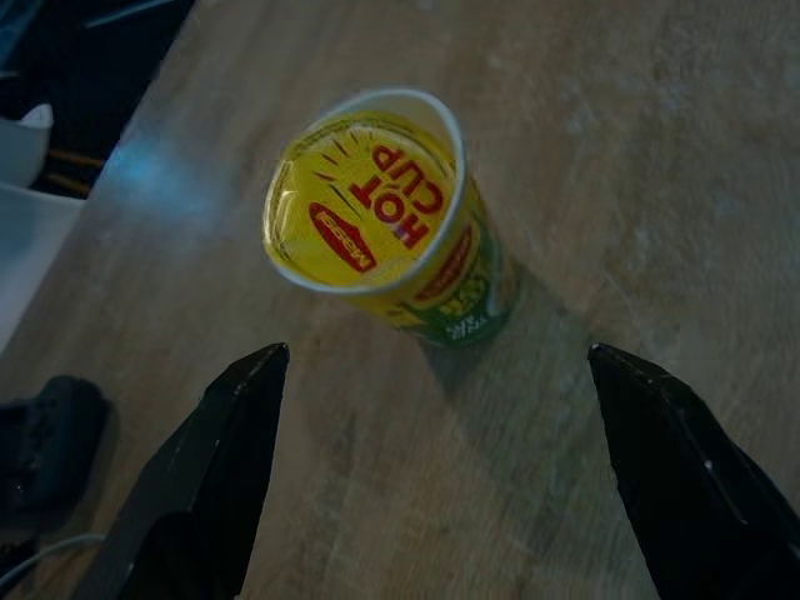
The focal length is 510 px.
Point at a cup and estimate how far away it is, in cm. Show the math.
Position in the image: (381, 225)
Opposite edges: (278, 270), (481, 194)
Size in the image = √((481 − 278)² + (270 − 194)²) = 217 px
Actual size ≈ 7.4 cm
Depth = focal length × actual size ÷ size in the image = 510 × 7.4 ÷ 217 = 17.4 cm
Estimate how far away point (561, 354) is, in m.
0.226
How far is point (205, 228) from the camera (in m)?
0.376
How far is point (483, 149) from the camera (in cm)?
28.4
